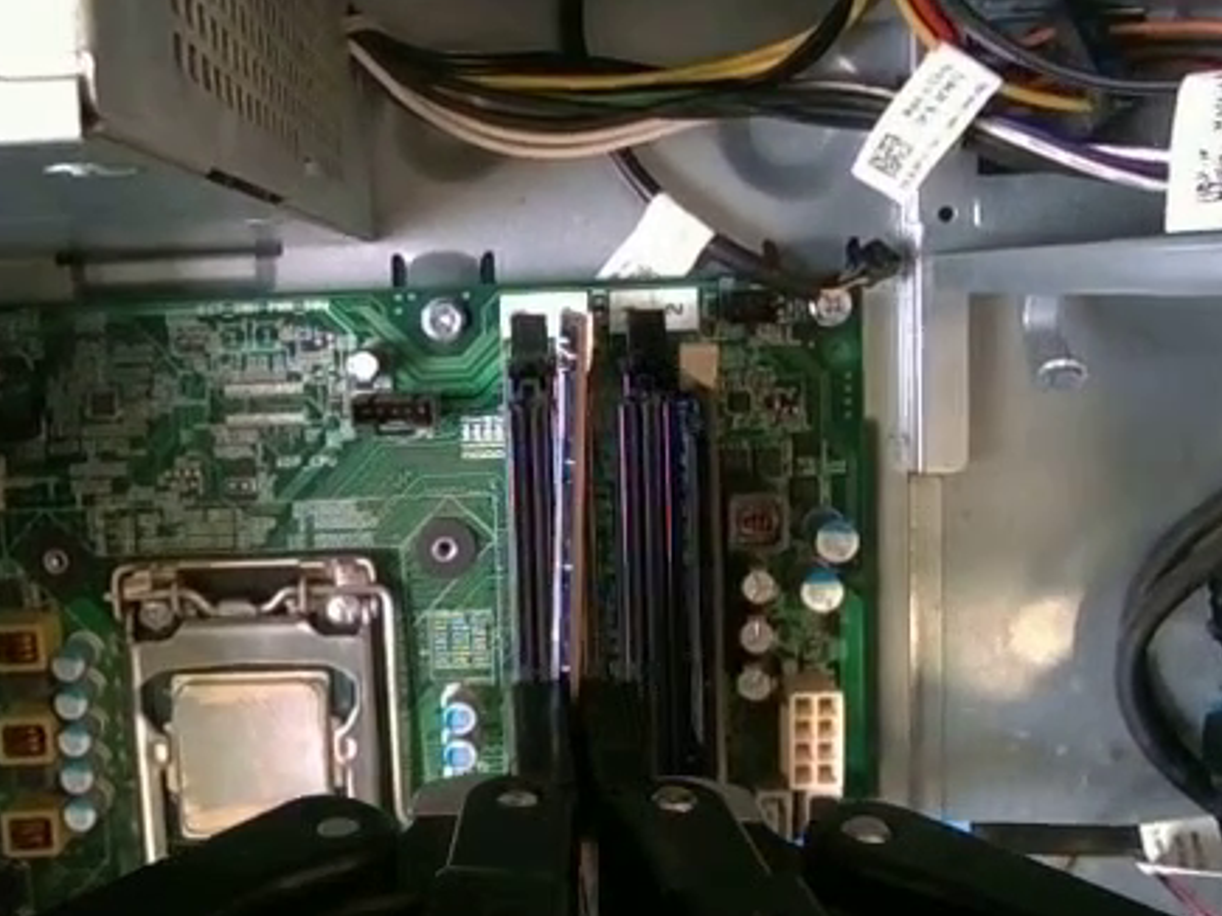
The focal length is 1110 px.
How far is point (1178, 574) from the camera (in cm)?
21.8
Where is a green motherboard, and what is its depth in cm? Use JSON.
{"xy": [21, 597], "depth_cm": 21.3}
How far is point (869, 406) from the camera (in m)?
0.217
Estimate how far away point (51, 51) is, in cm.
6.5
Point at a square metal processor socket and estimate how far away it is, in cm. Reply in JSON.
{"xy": [251, 734], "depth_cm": 21.1}
